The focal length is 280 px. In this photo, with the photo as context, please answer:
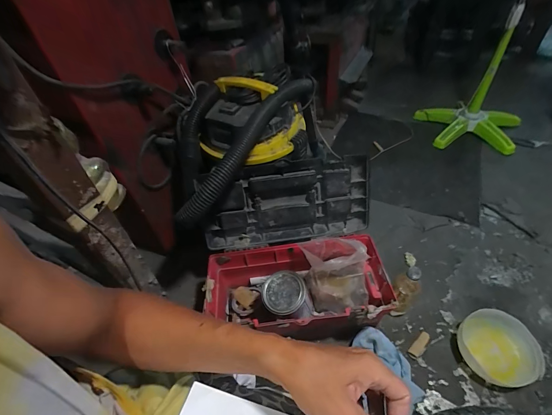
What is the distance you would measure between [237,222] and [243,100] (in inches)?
12.10

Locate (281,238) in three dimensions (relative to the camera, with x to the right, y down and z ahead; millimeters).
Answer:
(14, 85, 761)

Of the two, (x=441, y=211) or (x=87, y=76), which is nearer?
(x=87, y=76)

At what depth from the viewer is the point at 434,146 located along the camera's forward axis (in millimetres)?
1231

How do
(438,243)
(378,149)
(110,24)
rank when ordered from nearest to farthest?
1. (110,24)
2. (438,243)
3. (378,149)

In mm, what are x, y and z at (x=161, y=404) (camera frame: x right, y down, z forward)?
(-132, 227, 323)

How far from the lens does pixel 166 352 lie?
0.986ft

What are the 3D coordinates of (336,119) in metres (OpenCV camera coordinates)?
(0.322, -0.471, 1.496)

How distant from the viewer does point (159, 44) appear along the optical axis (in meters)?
0.727

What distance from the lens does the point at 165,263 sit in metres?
1.010

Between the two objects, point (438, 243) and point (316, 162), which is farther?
point (438, 243)

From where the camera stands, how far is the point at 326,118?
1.489m

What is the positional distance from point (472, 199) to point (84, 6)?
4.184 feet

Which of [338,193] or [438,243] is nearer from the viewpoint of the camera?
[338,193]

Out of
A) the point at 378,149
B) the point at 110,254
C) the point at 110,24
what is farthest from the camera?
the point at 378,149

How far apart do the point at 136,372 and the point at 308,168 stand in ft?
1.713

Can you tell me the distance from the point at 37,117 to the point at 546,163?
1.600 m

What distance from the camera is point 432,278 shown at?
823 mm

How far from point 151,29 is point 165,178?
0.377 m

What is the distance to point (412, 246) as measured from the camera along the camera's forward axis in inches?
35.37

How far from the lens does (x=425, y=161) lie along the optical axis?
3.950 ft

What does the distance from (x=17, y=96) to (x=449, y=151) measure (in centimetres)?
139.1

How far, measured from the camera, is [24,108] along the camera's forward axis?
251 millimetres
